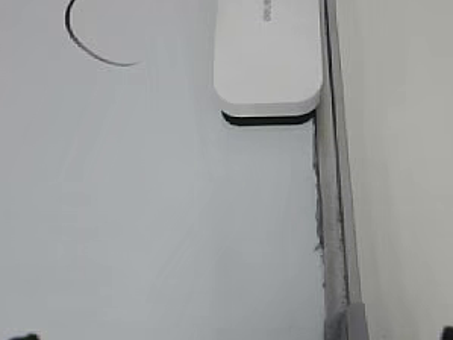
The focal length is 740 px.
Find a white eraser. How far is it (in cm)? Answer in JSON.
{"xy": [267, 72], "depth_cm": 43.1}
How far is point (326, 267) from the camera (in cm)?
36.8
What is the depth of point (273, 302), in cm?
36.0
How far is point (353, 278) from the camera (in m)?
0.363
